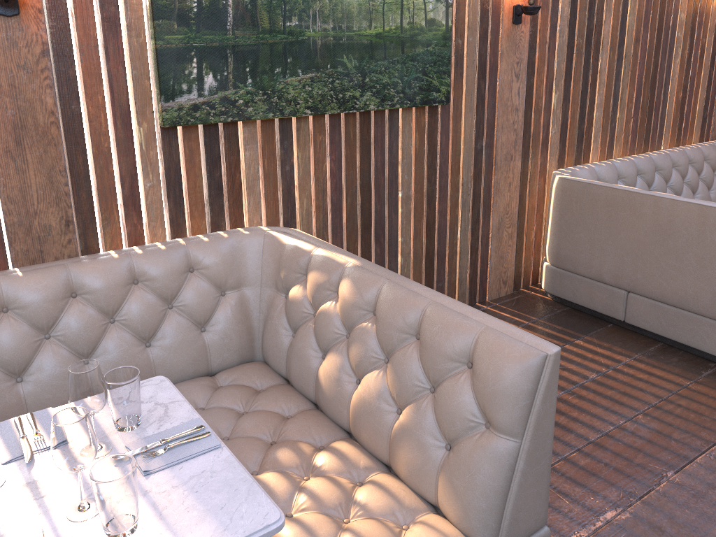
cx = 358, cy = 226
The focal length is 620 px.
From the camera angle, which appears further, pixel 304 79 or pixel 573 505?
pixel 304 79

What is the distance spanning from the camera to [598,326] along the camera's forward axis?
3.81 metres

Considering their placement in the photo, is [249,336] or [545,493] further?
[249,336]

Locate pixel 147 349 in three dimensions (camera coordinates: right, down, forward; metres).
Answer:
(-0.87, 0.51, 2.57)

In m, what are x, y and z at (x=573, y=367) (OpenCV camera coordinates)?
(1.16, 0.76, 3.33)

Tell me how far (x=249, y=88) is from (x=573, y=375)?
2.19m

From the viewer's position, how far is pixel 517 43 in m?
3.81

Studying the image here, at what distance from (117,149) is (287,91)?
2.68 feet

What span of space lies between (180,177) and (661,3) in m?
3.84

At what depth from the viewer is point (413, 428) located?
6.43 feet

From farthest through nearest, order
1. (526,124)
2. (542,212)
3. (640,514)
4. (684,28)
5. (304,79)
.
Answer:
1. (684,28)
2. (542,212)
3. (526,124)
4. (304,79)
5. (640,514)

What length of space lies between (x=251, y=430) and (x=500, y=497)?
973 mm

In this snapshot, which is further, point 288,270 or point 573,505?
point 288,270

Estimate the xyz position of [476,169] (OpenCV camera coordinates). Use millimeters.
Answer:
(741, -358, 3866)

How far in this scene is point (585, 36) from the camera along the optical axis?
4.20m

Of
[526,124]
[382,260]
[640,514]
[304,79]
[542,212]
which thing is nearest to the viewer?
[640,514]

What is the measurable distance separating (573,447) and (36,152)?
8.29ft

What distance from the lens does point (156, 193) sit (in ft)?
8.97

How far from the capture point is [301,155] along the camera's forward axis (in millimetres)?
3116

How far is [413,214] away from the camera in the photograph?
3651 mm

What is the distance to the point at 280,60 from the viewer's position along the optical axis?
9.38ft

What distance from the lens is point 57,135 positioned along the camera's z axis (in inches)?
96.4

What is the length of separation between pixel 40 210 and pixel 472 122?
7.91 ft
